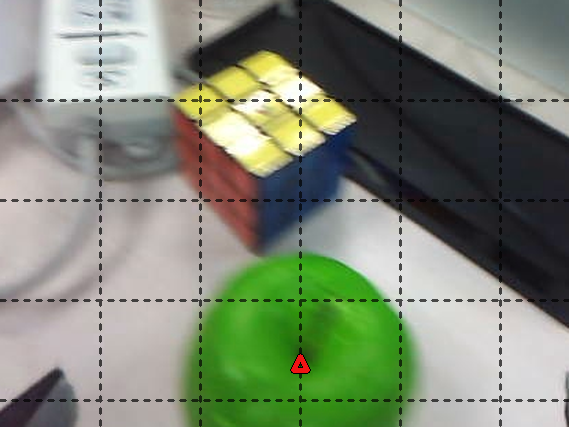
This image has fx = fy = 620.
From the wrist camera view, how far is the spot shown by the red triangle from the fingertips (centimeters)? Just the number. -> 10.4
